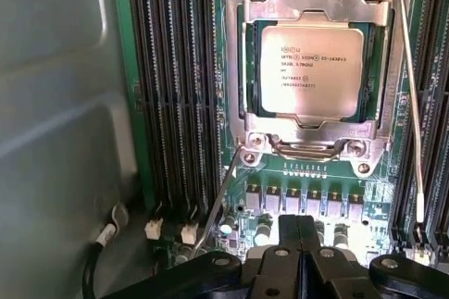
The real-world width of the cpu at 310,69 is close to 2 inches.
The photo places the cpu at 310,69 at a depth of 6 inches.
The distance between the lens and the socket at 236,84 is 7 inches.
